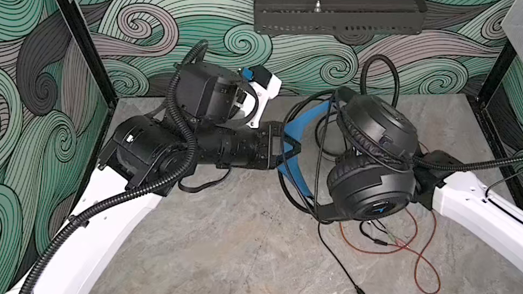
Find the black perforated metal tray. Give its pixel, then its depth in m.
(342, 9), 0.983 m
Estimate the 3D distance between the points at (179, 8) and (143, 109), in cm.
35.1
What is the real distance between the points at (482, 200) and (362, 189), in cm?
20.8
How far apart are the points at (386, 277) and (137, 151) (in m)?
0.685
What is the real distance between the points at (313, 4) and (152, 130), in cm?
62.0
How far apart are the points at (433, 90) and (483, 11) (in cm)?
29.6
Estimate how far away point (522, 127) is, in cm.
110.6
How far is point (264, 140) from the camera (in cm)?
52.5
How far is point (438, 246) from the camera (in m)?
0.928
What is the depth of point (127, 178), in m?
0.401
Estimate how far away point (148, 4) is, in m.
1.045
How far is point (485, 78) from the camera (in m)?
1.240
